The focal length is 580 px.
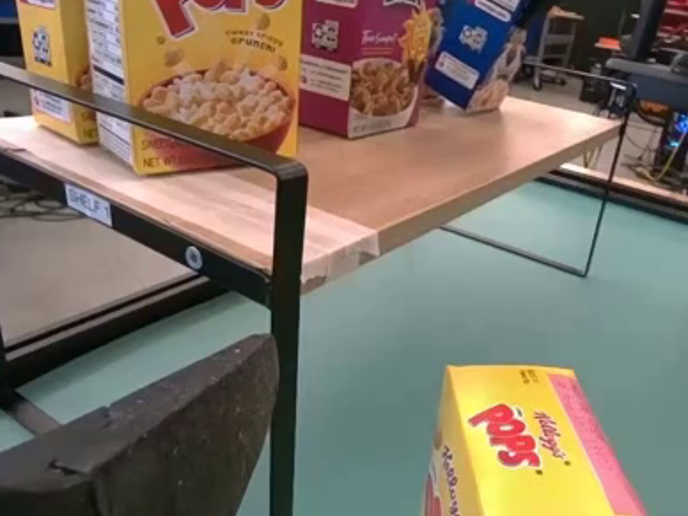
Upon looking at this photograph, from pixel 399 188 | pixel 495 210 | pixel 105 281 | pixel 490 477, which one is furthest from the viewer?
pixel 105 281

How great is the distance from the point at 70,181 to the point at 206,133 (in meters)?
0.078

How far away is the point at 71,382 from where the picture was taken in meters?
0.359

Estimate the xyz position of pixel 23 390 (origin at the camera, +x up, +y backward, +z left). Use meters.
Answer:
(-0.074, -0.351, 0.176)

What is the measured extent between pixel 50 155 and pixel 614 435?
1.079 feet

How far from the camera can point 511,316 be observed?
452 millimetres

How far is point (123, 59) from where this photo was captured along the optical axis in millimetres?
216

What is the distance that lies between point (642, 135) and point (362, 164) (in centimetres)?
431.2

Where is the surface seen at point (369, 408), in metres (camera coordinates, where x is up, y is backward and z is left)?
(-0.091, -0.347, -0.017)

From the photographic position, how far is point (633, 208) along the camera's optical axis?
28.48 inches

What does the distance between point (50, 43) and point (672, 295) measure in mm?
508

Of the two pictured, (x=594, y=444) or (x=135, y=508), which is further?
(x=594, y=444)

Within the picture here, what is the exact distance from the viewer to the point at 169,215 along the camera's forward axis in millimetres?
209

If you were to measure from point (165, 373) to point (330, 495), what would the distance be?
0.453 ft

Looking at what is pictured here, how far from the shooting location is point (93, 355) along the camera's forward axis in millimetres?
382

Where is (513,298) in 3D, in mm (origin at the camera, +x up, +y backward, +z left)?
(-35, -477, -146)

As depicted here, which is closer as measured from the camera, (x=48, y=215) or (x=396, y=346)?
(x=396, y=346)

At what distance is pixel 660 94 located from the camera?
1.047 m

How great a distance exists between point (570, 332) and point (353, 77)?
265 millimetres

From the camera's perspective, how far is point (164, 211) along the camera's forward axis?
21.0 centimetres

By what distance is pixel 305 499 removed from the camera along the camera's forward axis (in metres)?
0.287

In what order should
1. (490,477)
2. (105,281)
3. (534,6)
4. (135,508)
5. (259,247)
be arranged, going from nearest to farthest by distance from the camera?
(135,508), (490,477), (259,247), (534,6), (105,281)

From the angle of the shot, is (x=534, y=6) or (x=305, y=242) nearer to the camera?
(x=305, y=242)
